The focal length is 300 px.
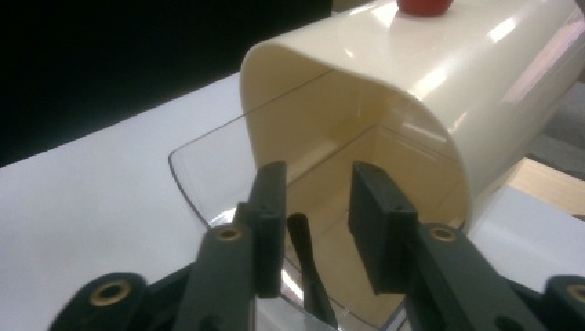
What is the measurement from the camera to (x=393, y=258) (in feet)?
0.253

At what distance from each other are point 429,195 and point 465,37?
0.660ft

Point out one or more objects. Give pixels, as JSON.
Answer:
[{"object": "clip", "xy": [308, 254]}]

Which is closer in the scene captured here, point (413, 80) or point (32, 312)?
point (413, 80)

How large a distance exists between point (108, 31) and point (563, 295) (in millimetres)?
787

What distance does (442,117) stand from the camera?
7.4 cm

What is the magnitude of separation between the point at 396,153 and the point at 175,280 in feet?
0.877

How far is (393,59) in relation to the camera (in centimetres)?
10.3

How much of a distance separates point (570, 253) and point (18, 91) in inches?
32.98

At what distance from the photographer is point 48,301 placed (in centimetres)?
26.0

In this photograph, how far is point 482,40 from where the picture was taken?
4.09 inches

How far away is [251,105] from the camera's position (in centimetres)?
17.2

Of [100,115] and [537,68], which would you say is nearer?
[537,68]

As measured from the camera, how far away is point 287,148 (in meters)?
0.211

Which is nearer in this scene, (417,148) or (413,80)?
(413,80)

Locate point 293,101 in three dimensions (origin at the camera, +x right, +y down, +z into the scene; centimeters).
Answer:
(0.1, -4.1, 19.3)

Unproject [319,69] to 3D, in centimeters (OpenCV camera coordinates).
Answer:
(1.8, -6.3, 19.6)

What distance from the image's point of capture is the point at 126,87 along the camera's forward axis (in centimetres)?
70.8
